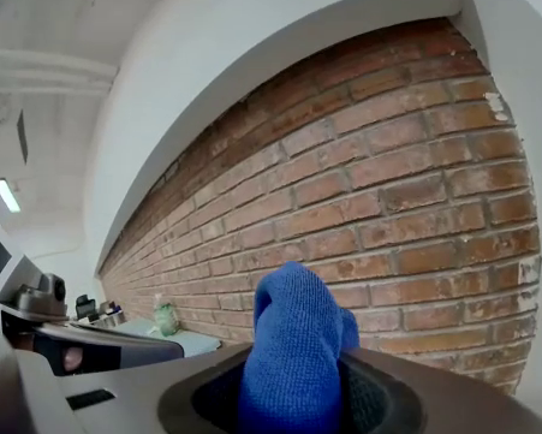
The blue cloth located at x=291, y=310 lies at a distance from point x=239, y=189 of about 17.9 in.
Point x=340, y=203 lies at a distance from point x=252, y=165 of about 9.7 in.
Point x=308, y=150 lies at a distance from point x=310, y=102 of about 4.5 in.
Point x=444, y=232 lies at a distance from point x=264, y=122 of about 18.2 in.
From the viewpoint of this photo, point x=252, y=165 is 18.7 in away.
